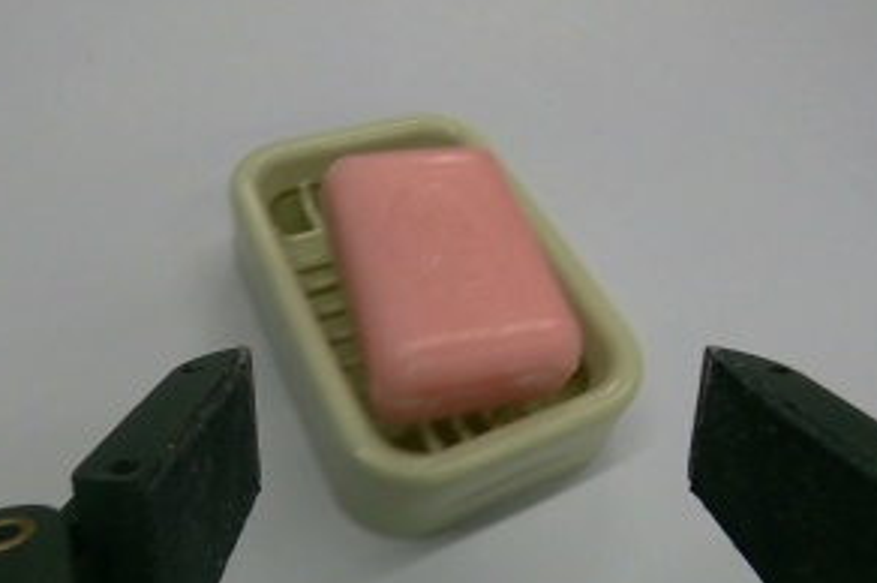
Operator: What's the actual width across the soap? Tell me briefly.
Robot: A gripper closing on the soap needs an opening of about 2 inches.
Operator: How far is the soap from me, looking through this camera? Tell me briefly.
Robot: The soap sits 6 inches from the camera.
